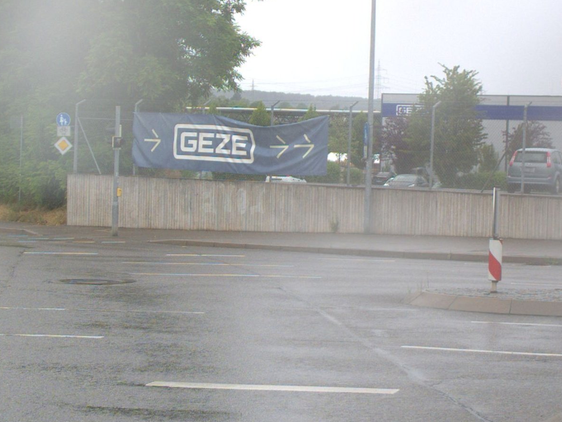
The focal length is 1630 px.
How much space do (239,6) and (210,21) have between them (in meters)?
3.86

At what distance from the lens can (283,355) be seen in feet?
45.8

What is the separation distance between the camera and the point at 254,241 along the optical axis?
3650 centimetres

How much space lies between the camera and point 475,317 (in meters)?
20.3

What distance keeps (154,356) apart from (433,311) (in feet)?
19.7

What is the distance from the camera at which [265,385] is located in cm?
1199

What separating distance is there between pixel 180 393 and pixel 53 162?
42096 mm

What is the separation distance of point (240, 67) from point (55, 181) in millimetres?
7169

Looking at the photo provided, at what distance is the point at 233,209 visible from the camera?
42968 mm

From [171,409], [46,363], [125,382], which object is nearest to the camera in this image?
[171,409]

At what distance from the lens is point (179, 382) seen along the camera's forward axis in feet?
40.1

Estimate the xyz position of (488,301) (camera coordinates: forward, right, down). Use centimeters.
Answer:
(1907, 241, 104)

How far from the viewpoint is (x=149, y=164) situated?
148 feet

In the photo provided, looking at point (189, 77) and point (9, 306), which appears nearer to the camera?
point (9, 306)

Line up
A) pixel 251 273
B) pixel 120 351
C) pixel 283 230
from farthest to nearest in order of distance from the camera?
pixel 283 230, pixel 251 273, pixel 120 351

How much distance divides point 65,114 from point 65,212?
329 centimetres

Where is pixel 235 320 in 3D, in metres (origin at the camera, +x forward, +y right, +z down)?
(17.73, -0.50, 1.17)

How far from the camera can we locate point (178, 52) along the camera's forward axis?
5100 centimetres

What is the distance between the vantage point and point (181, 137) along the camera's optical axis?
1746 inches

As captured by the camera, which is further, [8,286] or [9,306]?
[8,286]

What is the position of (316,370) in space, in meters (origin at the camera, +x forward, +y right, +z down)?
(13.01, 0.28, 1.26)

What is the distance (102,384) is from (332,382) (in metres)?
1.69

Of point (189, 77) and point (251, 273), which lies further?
point (189, 77)
